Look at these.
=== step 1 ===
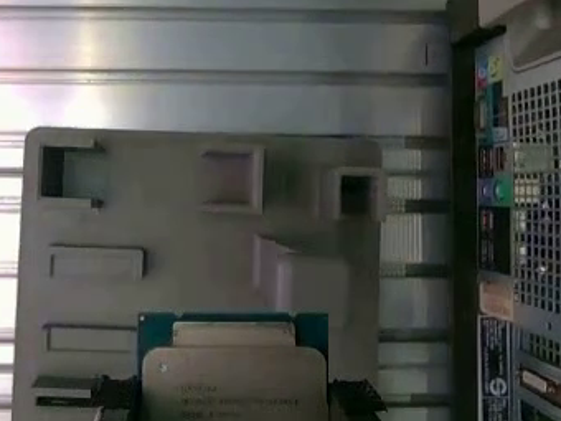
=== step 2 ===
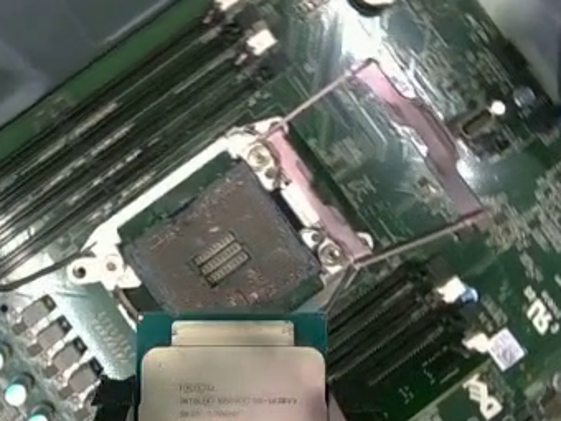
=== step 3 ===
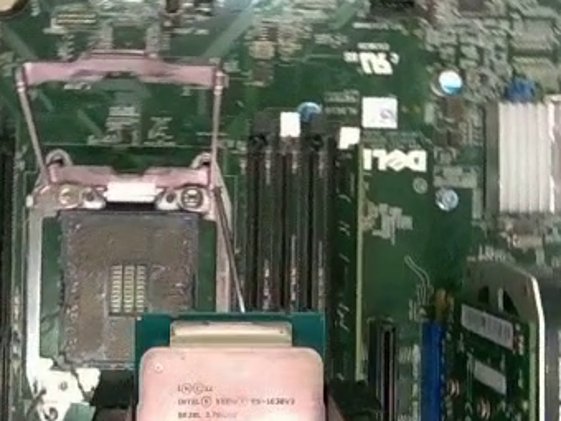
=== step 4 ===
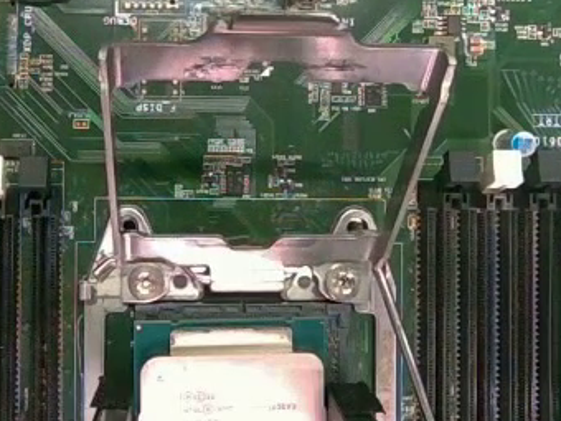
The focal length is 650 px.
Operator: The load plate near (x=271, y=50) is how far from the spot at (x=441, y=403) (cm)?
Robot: 9.7 cm or so.
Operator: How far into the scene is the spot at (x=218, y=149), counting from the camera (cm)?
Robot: Maybe 16.1 cm.
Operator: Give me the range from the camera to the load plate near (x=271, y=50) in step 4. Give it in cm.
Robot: Maybe 16.2 cm.
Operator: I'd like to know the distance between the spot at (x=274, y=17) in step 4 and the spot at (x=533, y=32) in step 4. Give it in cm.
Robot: Straight line: 6.8 cm.
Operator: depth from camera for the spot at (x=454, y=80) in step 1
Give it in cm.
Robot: Maybe 40.3 cm.
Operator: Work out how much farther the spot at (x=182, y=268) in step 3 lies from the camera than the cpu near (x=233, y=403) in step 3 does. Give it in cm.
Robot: 9.6 cm more distance.
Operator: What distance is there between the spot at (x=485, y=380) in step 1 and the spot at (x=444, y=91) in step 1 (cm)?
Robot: Just about 17.5 cm.
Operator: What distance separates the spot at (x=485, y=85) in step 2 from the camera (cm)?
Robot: Estimated at 26.9 cm.
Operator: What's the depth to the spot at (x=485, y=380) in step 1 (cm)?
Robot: 40.9 cm.
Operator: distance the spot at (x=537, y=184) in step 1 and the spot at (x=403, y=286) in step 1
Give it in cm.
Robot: It comes to 10.9 cm.
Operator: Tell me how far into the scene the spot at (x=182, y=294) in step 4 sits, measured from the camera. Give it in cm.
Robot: It's roughly 15.6 cm from the lens.
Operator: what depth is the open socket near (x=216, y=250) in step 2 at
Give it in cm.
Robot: About 25.4 cm.
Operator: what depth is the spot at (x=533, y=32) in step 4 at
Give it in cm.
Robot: Depth: 17.3 cm.
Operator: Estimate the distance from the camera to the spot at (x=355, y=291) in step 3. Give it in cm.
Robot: Somewhere near 25.4 cm.
